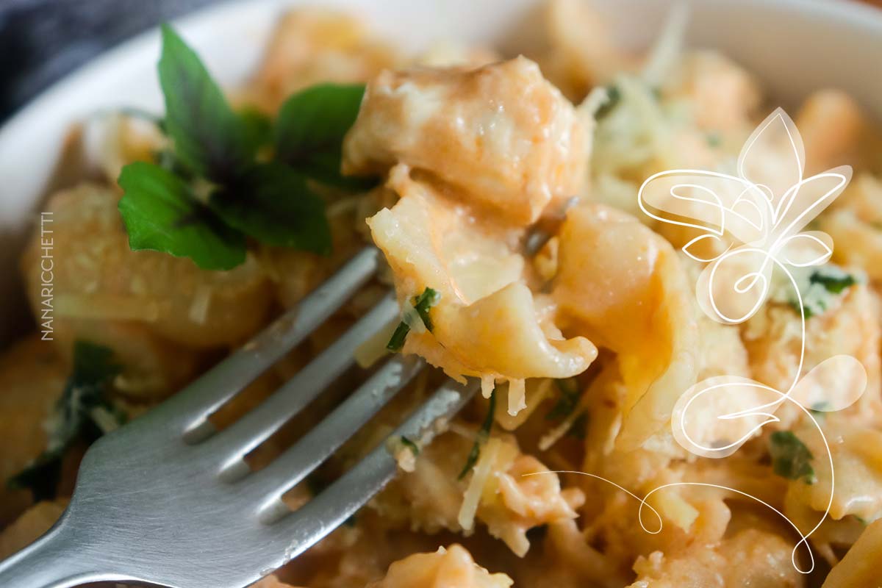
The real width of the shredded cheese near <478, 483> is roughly 0.2 cm.
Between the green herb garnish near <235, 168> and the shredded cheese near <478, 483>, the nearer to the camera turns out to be the shredded cheese.
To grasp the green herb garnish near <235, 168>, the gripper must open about 3.6 cm.
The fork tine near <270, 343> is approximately 0.4 cm in width.
